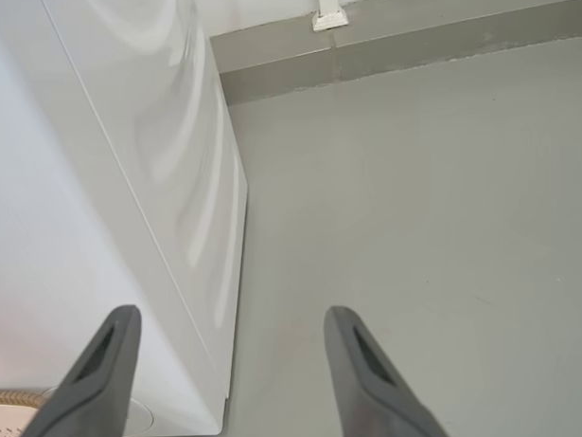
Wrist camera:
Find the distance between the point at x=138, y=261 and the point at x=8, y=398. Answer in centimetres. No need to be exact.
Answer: Straight line: 20 cm.
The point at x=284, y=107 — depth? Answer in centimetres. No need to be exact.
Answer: About 103 cm.
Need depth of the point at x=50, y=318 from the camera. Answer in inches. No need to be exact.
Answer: About 12 in.
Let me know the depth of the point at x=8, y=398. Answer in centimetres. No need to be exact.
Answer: About 36 cm from the camera.
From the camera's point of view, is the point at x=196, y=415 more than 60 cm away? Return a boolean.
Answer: false
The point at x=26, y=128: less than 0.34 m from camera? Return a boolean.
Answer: true
